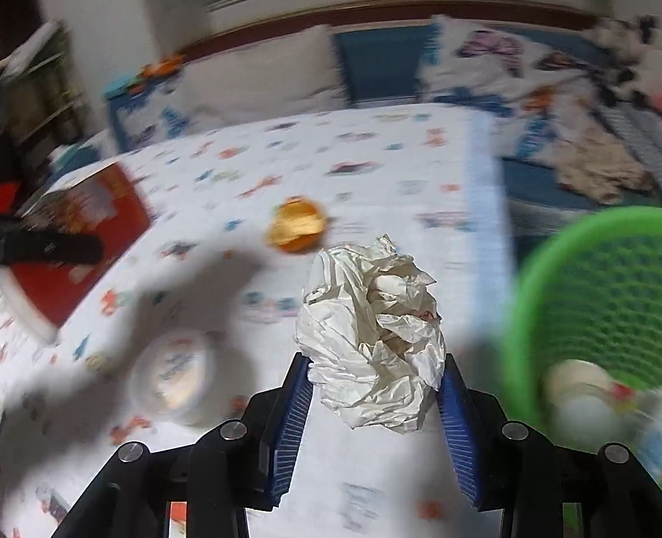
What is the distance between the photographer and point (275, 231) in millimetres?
310

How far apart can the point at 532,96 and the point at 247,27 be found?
1.254 metres

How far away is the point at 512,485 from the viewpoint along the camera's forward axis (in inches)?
2.18

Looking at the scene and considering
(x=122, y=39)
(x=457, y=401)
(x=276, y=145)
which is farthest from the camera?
(x=122, y=39)

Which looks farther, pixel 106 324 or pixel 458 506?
pixel 106 324

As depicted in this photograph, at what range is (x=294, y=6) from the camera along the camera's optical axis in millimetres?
1537

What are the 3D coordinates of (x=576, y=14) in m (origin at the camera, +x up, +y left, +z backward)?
(1.069, -0.961, -0.901)

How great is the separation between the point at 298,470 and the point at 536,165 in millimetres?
974

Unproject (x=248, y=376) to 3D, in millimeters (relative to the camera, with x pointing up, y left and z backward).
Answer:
(-72, 57, -229)

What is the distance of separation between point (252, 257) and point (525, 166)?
0.850 metres

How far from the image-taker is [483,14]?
105.1 cm

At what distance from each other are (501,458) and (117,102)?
6.250 ft

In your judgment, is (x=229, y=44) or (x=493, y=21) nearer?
(x=493, y=21)

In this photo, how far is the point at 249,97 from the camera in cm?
108.9

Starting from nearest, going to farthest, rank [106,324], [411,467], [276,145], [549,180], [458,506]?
[458,506] → [411,467] → [106,324] → [276,145] → [549,180]

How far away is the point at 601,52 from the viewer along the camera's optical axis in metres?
0.776

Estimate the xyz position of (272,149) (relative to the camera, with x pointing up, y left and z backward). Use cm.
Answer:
(16.6, 8.5, -47.4)

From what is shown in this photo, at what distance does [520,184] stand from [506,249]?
668 millimetres

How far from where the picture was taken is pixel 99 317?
1.004ft

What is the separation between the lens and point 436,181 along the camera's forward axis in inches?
13.46

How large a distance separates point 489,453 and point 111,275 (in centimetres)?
40.8

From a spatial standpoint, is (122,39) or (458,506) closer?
(458,506)

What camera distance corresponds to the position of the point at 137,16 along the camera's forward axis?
3.836 ft
